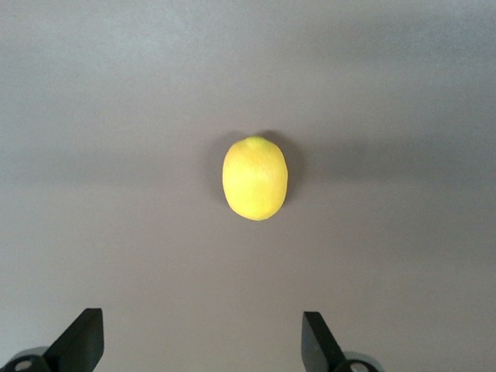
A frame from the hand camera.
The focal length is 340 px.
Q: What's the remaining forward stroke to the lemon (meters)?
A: 0.139 meters
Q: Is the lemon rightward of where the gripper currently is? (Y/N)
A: Y
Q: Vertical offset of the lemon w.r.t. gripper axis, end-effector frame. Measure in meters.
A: Up: 0.077 meters
